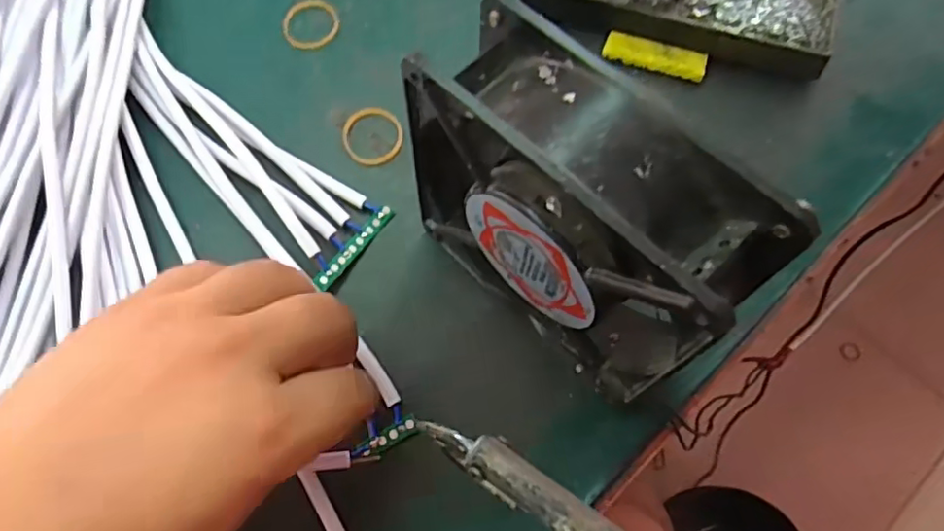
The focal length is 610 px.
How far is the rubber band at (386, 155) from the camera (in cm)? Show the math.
Edges: (340, 136), (404, 136)
True size ≈ 3.2 cm
Size in pixels = 404 - 340 = 64 px
Depth = focal length × true size / size in pixels = 610 × 3.2 / 64 = 30.5 cm
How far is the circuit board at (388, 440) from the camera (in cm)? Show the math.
Edges: (351, 460), (416, 422)
True size ≈ 3.1 cm
Size in pixels = √((416 - 351)² + (460 - 422)²) = 75 px
Depth = focal length × true size / size in pixels = 610 × 3.1 / 75 = 25.2 cm
